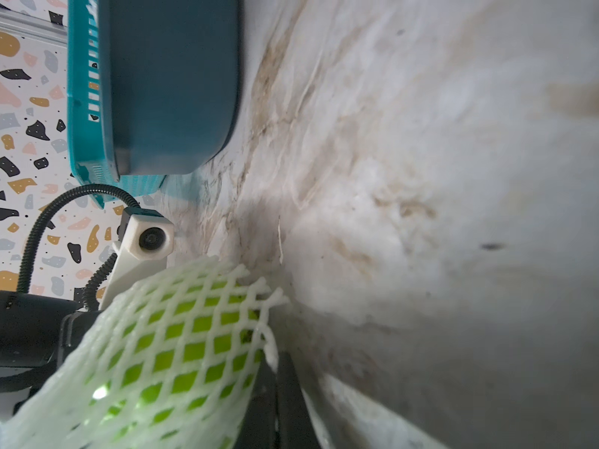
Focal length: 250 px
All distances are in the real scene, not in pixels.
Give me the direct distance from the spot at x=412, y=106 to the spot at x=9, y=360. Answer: 12.4 in.
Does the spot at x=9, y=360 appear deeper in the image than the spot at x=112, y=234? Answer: No.
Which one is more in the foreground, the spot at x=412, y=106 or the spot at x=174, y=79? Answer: The spot at x=412, y=106.
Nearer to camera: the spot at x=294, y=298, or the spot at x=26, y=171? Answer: The spot at x=294, y=298.
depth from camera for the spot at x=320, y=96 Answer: 3.4 in.
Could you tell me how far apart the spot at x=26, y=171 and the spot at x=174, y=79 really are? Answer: 27.8 in.
